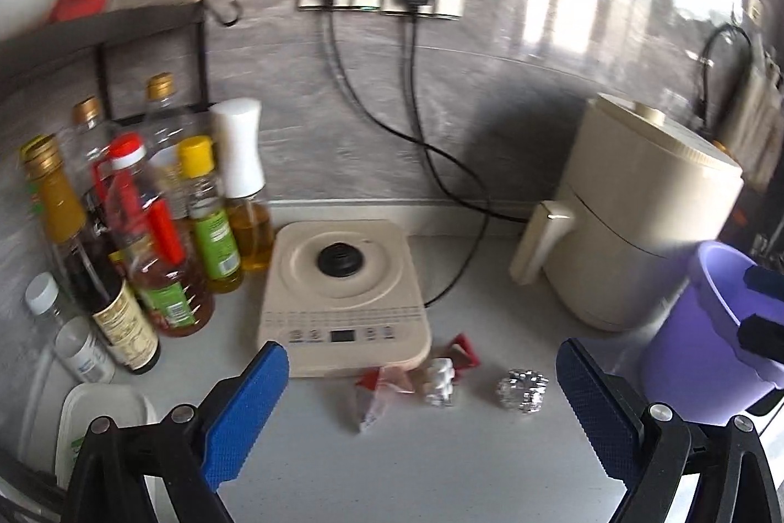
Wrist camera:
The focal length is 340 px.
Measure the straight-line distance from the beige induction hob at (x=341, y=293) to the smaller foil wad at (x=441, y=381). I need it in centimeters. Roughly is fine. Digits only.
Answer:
14
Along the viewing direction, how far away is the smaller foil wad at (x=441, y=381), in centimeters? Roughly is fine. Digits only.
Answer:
29
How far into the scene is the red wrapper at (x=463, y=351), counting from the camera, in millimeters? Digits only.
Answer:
323
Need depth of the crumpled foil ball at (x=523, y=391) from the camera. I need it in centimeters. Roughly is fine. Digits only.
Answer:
28
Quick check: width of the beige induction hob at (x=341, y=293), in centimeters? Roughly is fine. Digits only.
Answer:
17
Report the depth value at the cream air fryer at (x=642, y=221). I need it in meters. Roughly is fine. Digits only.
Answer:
0.29
